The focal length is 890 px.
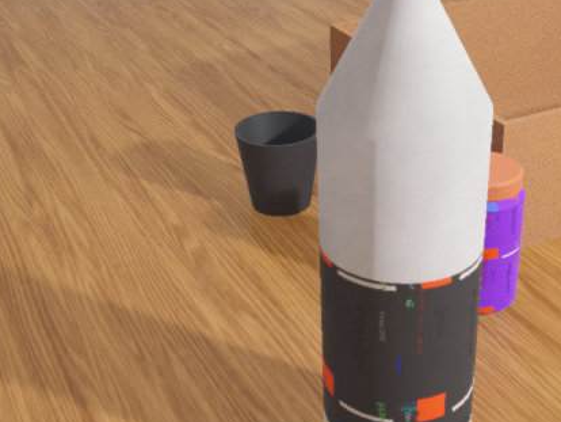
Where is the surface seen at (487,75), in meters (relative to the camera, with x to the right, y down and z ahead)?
(0.243, -0.159, 1.038)

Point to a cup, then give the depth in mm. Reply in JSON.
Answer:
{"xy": [278, 166], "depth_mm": 786}

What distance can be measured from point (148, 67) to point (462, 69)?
32.51 inches

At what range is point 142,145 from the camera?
3.182ft

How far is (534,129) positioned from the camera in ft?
2.309

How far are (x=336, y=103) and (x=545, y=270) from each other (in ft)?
1.211

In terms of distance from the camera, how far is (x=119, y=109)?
3.490 feet

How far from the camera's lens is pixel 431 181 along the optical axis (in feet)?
1.368

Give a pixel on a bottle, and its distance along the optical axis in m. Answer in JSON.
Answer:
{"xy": [401, 239], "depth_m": 0.432}

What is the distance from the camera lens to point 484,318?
67.4cm

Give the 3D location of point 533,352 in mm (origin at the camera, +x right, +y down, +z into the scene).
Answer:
(180, 100, 636)

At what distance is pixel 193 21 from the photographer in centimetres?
136.2

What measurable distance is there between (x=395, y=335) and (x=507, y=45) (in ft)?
2.162

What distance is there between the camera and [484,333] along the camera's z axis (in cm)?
65.8

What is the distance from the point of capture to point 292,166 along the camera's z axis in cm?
78.9
